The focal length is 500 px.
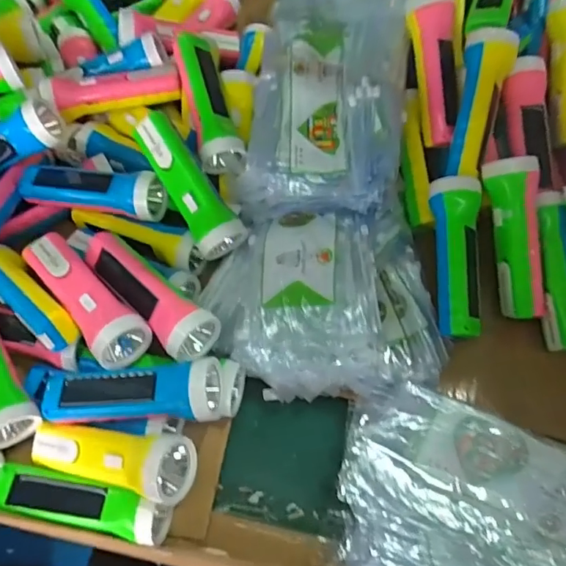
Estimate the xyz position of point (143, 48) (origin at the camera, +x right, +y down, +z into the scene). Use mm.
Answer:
(-172, -289, 611)

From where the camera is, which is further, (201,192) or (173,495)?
(201,192)

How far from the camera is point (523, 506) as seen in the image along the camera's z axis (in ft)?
1.390

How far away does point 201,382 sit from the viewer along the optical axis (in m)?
0.416

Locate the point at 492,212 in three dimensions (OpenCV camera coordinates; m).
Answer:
(0.220, -0.074, 0.522)

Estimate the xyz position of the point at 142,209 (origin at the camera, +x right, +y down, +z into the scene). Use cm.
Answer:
(-14.9, -7.8, 52.6)

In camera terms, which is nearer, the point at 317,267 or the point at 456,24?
the point at 317,267

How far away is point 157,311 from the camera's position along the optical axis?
0.463 meters

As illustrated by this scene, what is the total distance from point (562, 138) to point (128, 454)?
56.6 centimetres

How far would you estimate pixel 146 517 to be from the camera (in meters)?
0.421

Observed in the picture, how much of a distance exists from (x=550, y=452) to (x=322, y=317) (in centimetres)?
22.7

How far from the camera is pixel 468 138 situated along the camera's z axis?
52.1 centimetres

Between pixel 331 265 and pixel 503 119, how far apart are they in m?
0.274

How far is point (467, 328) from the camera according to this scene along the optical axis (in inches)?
19.22

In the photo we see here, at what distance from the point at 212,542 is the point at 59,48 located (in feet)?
2.174

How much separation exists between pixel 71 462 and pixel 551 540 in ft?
1.364

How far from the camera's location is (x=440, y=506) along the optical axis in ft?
1.378

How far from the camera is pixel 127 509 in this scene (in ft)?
1.420

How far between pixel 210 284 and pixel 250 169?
0.432 feet

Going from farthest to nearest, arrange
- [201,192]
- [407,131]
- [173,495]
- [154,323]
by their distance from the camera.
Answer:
[407,131], [201,192], [154,323], [173,495]

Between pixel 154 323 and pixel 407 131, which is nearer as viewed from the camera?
pixel 154 323

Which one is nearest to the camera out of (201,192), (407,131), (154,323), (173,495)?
(173,495)

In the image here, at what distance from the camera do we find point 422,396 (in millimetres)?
448
